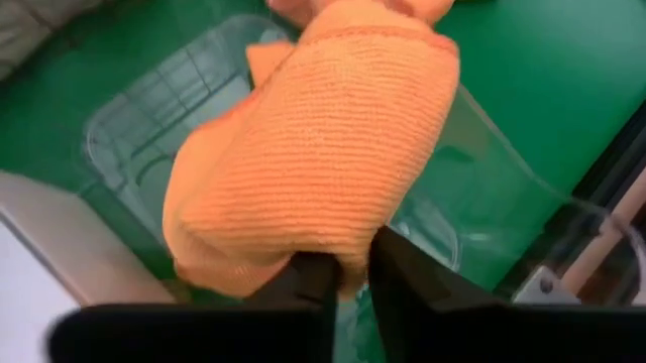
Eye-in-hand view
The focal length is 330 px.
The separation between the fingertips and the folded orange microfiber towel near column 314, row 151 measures 3.5 cm.
